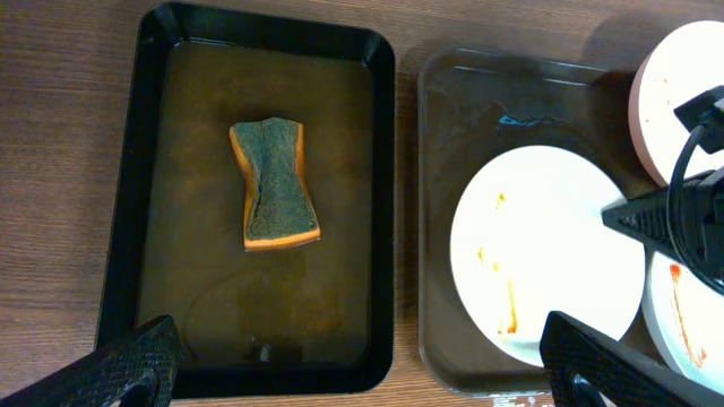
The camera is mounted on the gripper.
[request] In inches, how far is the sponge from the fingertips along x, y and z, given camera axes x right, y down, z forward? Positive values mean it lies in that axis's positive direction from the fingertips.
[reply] -2.5, -1.9, 6.8
